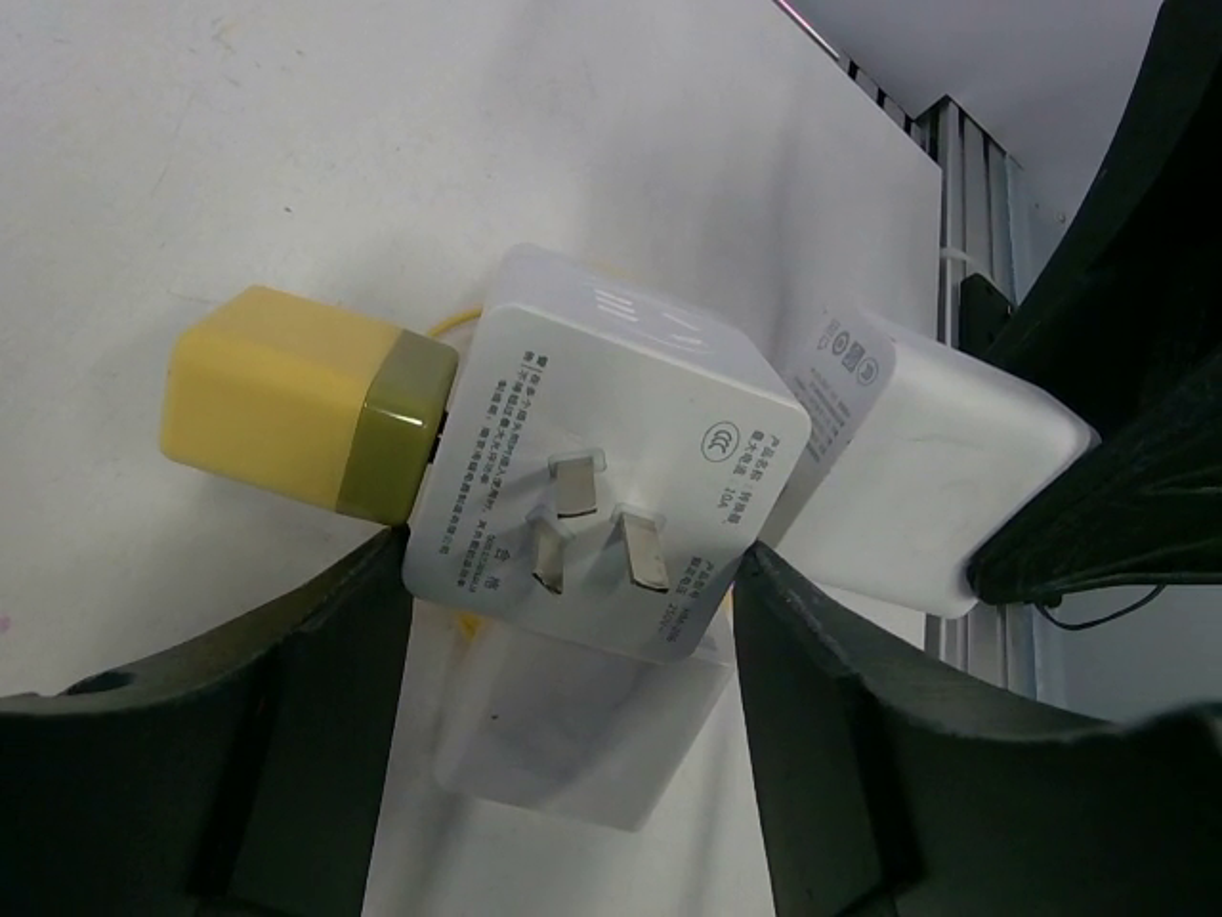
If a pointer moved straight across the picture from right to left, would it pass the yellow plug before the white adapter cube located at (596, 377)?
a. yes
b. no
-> b.
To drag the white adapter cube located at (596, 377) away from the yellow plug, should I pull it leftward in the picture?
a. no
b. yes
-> a.
